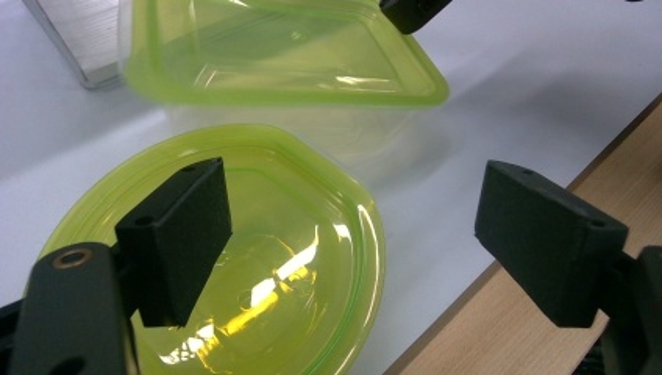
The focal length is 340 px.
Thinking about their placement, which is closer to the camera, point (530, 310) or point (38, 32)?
point (530, 310)

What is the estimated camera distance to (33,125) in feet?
0.697

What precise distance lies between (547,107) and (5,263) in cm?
34.0

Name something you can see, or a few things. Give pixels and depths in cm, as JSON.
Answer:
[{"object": "round yellow-green bowl", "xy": [258, 282], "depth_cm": 16.5}]

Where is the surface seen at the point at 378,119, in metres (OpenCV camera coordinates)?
(0.032, -0.046, 0.229)

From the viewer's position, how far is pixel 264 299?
16.1 cm

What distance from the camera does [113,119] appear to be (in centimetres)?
21.8

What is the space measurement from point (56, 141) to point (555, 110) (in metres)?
0.334

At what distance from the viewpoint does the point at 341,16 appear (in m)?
0.286

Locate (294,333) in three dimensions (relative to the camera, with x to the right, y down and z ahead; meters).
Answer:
(-0.017, 0.066, 0.152)

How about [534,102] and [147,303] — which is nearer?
[147,303]

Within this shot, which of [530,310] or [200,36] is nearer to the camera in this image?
[530,310]

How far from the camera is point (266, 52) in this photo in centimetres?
25.6

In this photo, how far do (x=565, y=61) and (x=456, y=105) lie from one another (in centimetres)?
11.7

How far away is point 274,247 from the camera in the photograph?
17.4cm

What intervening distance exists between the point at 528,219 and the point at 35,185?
0.241 meters

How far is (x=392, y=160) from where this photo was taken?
21.1cm

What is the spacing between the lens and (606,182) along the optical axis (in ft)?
0.739
